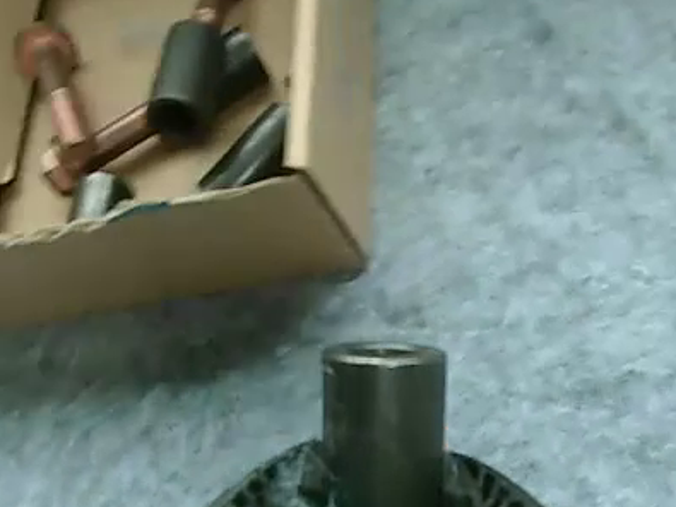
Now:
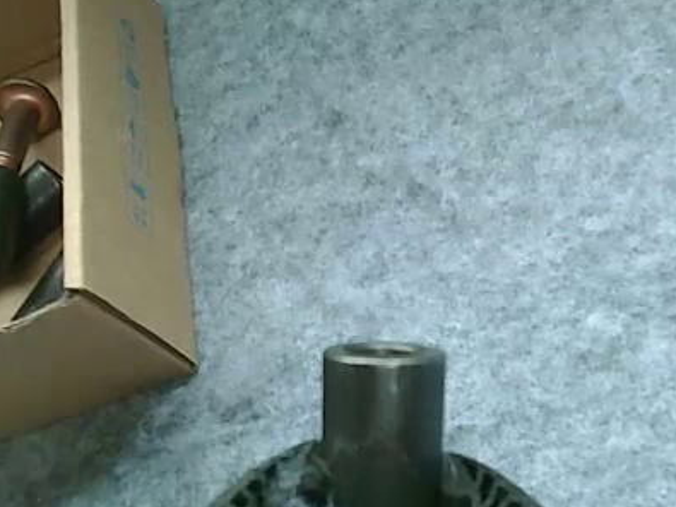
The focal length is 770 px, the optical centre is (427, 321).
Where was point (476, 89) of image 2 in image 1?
out of view
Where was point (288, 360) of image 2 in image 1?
[461, 273]
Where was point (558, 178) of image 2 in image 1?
out of view
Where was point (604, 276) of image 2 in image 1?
out of view
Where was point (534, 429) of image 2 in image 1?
out of view
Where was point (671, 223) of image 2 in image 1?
out of view
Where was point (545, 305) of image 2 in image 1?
out of view
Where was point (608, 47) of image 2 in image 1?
out of view
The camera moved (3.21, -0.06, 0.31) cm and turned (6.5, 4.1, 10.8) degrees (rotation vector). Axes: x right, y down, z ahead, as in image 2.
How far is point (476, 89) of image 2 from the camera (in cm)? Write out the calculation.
In image 1: out of view, so can't triangulate
Depth by eye ≈ 22.9 cm
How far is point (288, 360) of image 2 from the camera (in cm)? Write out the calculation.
In image 1: (461, 273)
Lens distortion: small
With the camera's turn undone = (461, 273) rotated by (-6.5, -4.1, -10.8) degrees = (405, 360)
Disparity in x = 405 - 288 = 117 px
Pixels from centre = 405 - 427 = -22 px
Depth = (focal length · move right - pixels from centre · move ahead) / disparity = (770 · 3.21 - (-22) · 0.31) / 117 = (2471.7 - (-6.82)) / 117 = 2478.52 / 117 = 21.2 cm
